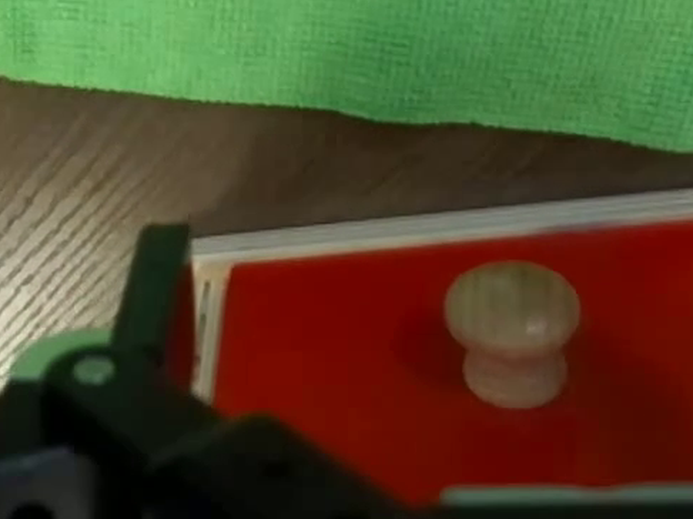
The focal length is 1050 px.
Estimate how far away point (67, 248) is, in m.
0.252
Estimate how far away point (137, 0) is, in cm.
21.7
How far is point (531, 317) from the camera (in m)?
0.183
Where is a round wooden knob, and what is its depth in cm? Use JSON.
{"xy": [514, 315], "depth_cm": 18.4}
